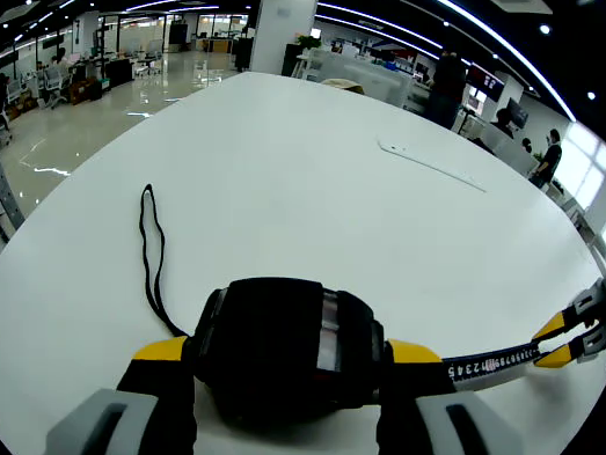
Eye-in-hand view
Q: Please determine whether the spot at (188,49) is closer to the camera than the spot at (450,314). (yes/no)
A: no
Q: Please determine whether the spot at (279,46) is closer to the camera than the spot at (394,362). (yes/no)
A: no
Q: Please determine whether the spot at (484,318) is closer to the camera than the spot at (163,138). (yes/no)
A: yes
Q: Find the distance between the spot at (362,422) and the camera.
A: 4.6in
Q: Please give distance of the spot at (484,318) from the spot at (279,46).
A: 216.9in
